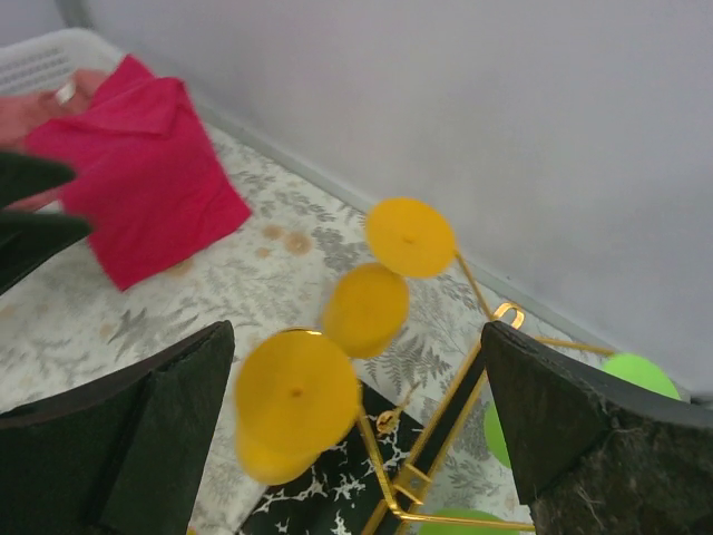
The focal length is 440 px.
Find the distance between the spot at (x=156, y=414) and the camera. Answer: 9 cm
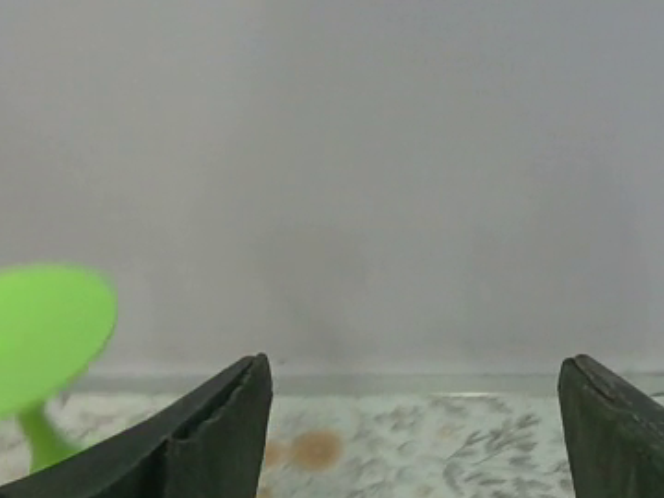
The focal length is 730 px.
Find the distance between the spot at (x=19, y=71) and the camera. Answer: 50 cm
